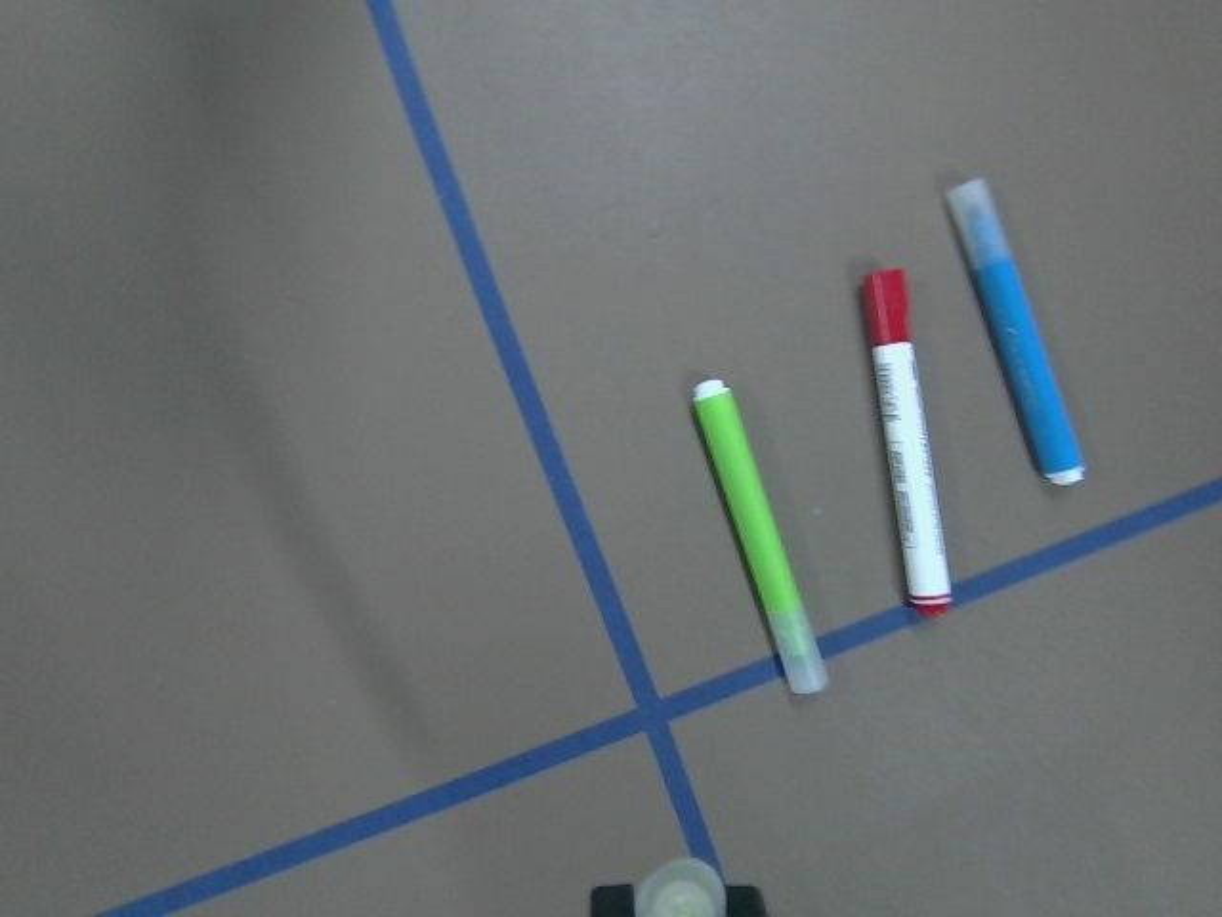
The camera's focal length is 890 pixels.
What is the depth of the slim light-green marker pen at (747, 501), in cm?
36.5
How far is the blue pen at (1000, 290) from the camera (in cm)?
37.6
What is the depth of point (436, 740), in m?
0.361
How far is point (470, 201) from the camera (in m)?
0.365
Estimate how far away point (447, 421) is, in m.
0.363
